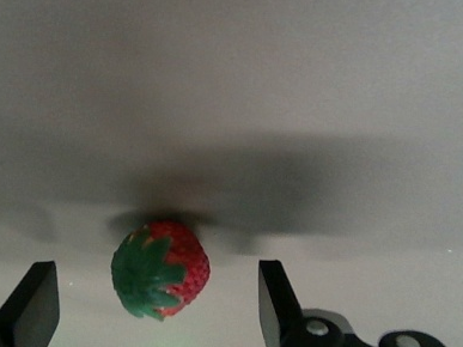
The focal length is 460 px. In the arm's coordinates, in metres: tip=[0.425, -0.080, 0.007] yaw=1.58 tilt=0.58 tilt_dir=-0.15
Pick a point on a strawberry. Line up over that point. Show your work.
Strawberry: at (159, 269)
Going straight down, the gripper lands at: (158, 278)
Error right in the picture ≈ 0.002 m
Error up in the picture ≈ 0.016 m
Picture right, in the arm's axes = (cos(yaw), sin(yaw)) = (cos(1.58), sin(1.58)) = (-0.009, 1.000)
Picture up, in the arm's axes = (-sin(yaw), cos(yaw)) = (-1.000, -0.009)
Move = error right × picture right + error up × picture up = 0.002 × (-0.009, 1.000) + 0.016 × (-1.000, -0.009) = (-0.016, 0.002) m
New position = tip + move = (0.425, -0.080) + (-0.016, 0.002) = (0.409, -0.078) m
Distance to move = √((-0.016)² + 0.002²) = 0.016 m
Lined up before the move (within 0.02 m)? 0.016 < 0.02, so yes
